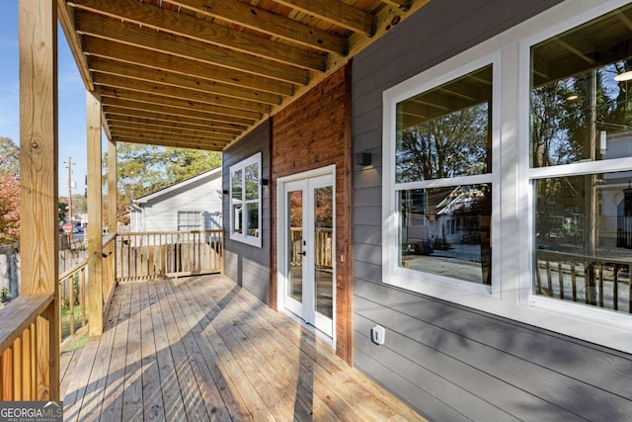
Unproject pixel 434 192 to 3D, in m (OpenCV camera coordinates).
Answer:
(0.86, -0.14, 2.24)

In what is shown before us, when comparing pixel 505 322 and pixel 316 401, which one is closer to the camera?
pixel 505 322

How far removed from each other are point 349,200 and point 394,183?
2.00ft

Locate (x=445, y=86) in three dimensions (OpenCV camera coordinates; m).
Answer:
(0.90, -0.86, 2.13)

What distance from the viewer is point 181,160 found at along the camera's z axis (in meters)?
20.2

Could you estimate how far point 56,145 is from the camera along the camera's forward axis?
171cm

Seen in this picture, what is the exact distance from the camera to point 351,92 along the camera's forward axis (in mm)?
3043

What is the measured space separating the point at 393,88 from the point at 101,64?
3121 mm

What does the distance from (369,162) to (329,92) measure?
1.13 meters

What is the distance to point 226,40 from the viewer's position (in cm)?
284

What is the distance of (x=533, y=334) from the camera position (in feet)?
5.27

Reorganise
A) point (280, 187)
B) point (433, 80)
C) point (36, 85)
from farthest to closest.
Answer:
point (280, 187)
point (433, 80)
point (36, 85)

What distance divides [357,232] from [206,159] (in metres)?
18.6

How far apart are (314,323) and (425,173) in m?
2.42

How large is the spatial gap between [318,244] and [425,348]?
6.06 feet

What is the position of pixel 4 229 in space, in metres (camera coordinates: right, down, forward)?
(-7.94, 0.48, 7.84)

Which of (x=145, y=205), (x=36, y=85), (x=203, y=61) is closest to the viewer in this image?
(x=36, y=85)

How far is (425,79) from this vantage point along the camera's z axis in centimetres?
223

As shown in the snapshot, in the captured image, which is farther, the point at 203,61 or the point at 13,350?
the point at 203,61

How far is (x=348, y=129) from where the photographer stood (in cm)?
304

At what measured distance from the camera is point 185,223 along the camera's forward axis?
13.4 meters

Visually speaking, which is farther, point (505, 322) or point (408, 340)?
point (408, 340)

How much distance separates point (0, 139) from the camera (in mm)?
4195
